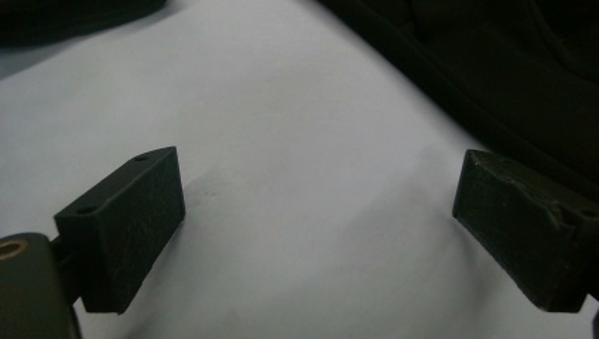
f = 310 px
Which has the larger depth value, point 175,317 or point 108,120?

Point 108,120

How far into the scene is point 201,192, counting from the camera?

About 10.4 cm

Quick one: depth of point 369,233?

About 10.1 cm

